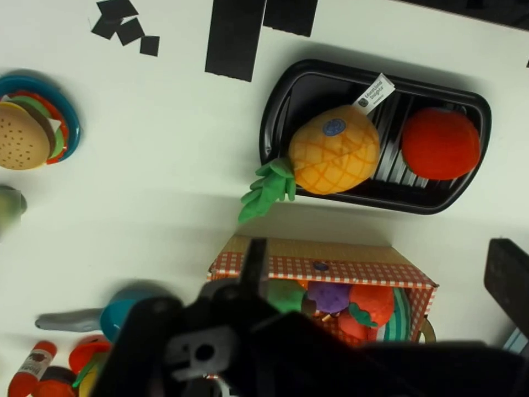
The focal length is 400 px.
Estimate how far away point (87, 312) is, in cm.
60.3
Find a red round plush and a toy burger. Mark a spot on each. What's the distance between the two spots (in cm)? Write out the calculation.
Red round plush: pixel (441, 150), depth ≈ 41.3 cm
Toy burger: pixel (27, 124), depth ≈ 39.3 cm
Gap in the image plane ≈ 40.9 cm
Depth gap = 41.3 - 39.3 = 2.0 cm
Straight-line distance = sqrt(gap in the image plane^2 + depth gap^2) = sqrt(40.9^2 + 2.0^2) = 40.9 cm
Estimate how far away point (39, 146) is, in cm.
40.3
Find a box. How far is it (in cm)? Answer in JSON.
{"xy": [333, 262], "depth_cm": 49.1}
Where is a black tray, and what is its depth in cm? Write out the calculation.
Position in the image: (318, 86)
Opposite edges: (385, 208), (407, 79)
Apparent size = sqrt((407 - 385)^2 + (208 - 79)^2) = 131 px
Real size ≈ 15.4 cm
Distance from the camera = focal length * real size / apparent size = 400 * 15.4 / 131 = 47.0 cm
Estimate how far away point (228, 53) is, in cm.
42.5
